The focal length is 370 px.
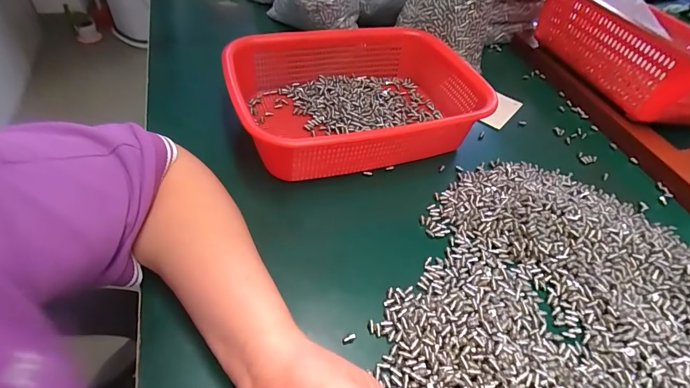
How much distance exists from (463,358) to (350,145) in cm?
21.1

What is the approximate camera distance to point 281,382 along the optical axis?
20.3 centimetres

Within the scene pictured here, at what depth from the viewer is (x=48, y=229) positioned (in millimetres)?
200

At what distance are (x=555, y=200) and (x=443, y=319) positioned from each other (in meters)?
0.184

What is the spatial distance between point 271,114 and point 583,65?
462 mm

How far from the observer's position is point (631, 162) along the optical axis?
481mm

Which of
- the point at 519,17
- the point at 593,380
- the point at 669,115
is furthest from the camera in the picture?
the point at 519,17

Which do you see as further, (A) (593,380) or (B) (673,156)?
(B) (673,156)

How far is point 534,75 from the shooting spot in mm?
615

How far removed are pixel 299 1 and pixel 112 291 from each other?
0.514 m

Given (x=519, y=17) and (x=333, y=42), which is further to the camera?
(x=519, y=17)

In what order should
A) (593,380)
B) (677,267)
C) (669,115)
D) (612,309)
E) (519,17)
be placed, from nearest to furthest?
(593,380)
(612,309)
(677,267)
(669,115)
(519,17)

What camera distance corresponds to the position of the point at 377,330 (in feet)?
0.971

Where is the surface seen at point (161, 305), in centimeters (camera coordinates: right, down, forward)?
(-14.4, 8.7, 29.0)

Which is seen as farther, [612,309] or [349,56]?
[349,56]

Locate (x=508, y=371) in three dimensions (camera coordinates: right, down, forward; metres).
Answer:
(0.120, 0.130, 0.271)

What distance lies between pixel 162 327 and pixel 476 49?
560 mm

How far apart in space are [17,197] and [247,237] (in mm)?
137

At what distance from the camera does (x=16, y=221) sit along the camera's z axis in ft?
0.617

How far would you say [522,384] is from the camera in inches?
10.58

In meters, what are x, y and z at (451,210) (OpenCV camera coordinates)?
(0.113, 0.017, 0.391)

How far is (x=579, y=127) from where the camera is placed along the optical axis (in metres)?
0.526

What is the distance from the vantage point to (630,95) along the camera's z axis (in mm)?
491
